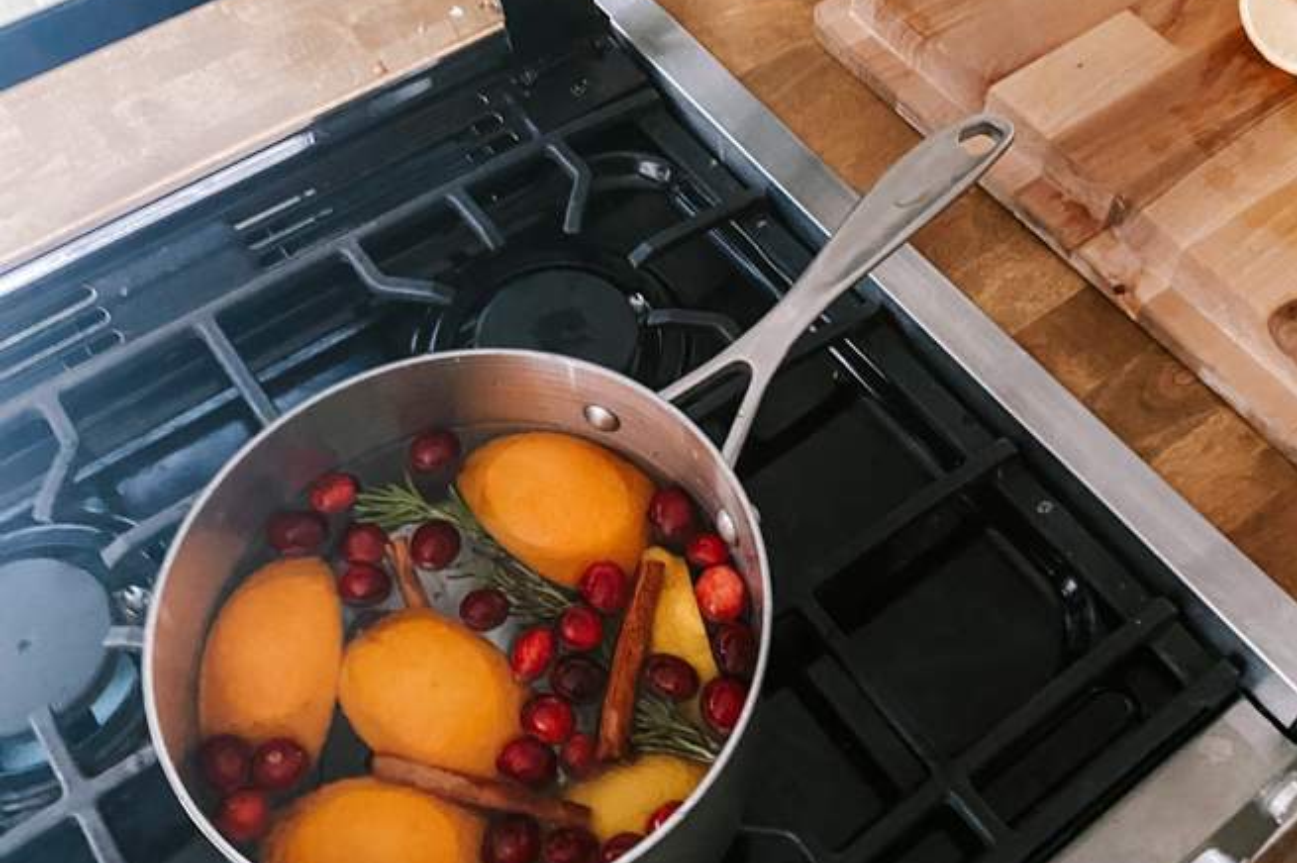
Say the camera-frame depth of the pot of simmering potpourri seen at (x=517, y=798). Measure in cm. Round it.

65 centimeters

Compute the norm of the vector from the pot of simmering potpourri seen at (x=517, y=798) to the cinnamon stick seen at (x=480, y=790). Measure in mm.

11 millimeters

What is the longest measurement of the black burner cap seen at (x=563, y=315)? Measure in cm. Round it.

6 centimeters

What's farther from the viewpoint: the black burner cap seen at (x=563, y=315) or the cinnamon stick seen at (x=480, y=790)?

the black burner cap

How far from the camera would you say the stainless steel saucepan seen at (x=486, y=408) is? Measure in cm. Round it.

71 centimeters

